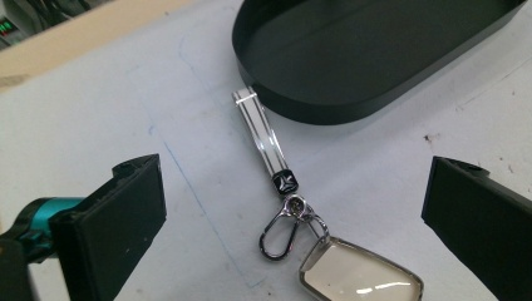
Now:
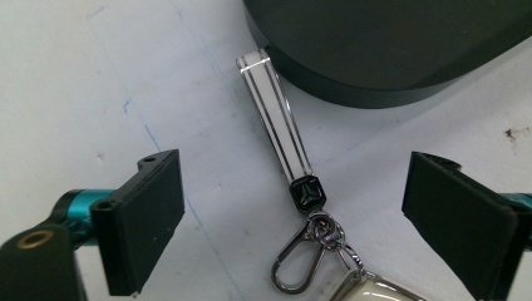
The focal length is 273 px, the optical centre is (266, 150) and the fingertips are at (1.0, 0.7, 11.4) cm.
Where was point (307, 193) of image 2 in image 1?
[284, 182]
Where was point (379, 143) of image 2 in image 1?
[336, 148]
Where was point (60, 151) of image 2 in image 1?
[98, 163]
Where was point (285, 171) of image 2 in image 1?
[268, 169]
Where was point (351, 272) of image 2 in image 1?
[320, 238]
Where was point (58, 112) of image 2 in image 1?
[99, 136]
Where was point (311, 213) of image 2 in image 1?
[288, 196]
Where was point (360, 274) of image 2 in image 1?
[326, 237]
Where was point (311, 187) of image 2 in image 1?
[287, 178]
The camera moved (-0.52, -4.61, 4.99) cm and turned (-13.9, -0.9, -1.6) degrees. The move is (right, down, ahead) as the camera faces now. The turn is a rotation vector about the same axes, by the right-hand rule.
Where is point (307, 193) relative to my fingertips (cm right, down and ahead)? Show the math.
Match in image 1: (284, 182)
Lens distortion: small
Without the rotation = (284, 182) rotated by (13.9, 0.9, 1.6) degrees = (288, 116)
Parallax in y = 116 − 193 = -77 px
Pixels from centre = 116 − 150 = -34 px
Depth = (focal length × move down − pixels from centre × move ahead) / parallax = (273 × (-4.61) − (-34) × 4.99) / (-77) = (-1258.53 − (-169.66)) / (-77) = -1088.87 / (-77) = 14.1 cm
Right of the camera = (x − centre x) × depth / focal length = (307 − 266) × 14.1 / 273 = 2.1 cm
Down from the camera = (y − centre y) × depth / focal length = (193 − 150) × 14.1 / 273 = 2.2 cm
Offset = (right, down, depth) − fingertips = (2.1, 2.2, 14.1) − (1.0, 0.7, 11.4) = (1.1, 1.5, 2.7) cm
Between the fingers? no
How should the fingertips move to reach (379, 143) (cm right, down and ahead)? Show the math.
Match in image 1: (336, 148)
Lens distortion: small
Without the rotation = (336, 148) rotated by (13.9, 0.9, 1.6) degrees = (344, 82)
Parallax in y = 82 − 143 = -61 px
Pixels from centre = 82 − 150 = -68 px
Depth = (focal length × move down − pixels from centre × move ahead) / parallax = (273 × (-4.61) − (-68) × 4.99) / (-61) = (-1258.53 − (-339.32)) / (-61) = -919.21 / (-61) = 15.1 cm
Right of the camera = (x − centre x) × depth / focal length = (379 − 266) × 15.1 / 273 = 6.3 cm
Down from the camera = (y − centre y) × depth / focal length = (143 − 150) × 15.1 / 273 = -0.4 cm
Offset = (right, down, depth) − fingertips = (6.3, -0.4, 15.1) − (1.0, 0.7, 11.4) = (5.3, -1.1, 3.7) cm
Between the fingers? no
